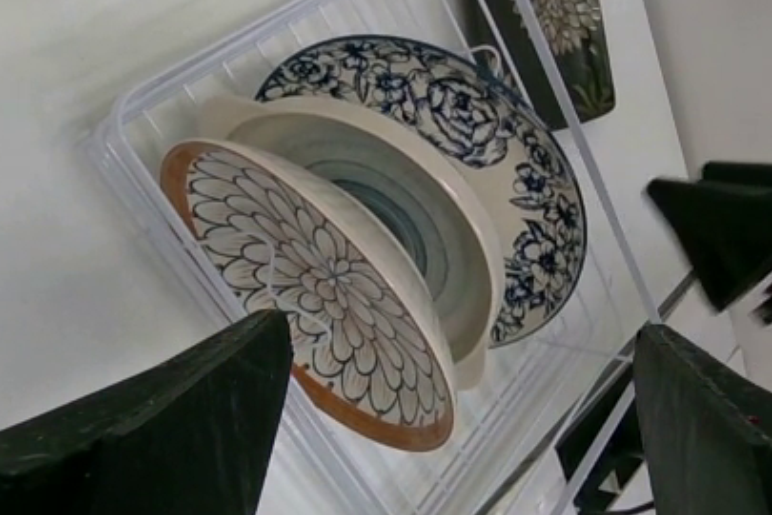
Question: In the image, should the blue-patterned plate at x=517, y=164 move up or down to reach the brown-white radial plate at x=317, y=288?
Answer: down

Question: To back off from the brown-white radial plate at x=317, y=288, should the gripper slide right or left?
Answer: right

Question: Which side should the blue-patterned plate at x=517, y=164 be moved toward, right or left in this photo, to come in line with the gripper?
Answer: left

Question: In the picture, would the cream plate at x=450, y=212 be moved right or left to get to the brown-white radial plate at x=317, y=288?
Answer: left

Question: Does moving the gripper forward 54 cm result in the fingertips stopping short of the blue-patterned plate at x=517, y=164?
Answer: no

